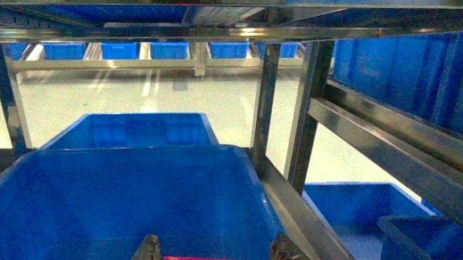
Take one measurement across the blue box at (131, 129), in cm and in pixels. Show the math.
Real size ~ 33.9 cm
Opposite edges: (62, 132), (211, 127)
Apparent size = sqrt((211 - 62)**2 + (132 - 127)**2) = 149 px
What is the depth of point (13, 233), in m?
0.468
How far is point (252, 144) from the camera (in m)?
0.988
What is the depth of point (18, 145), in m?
0.971
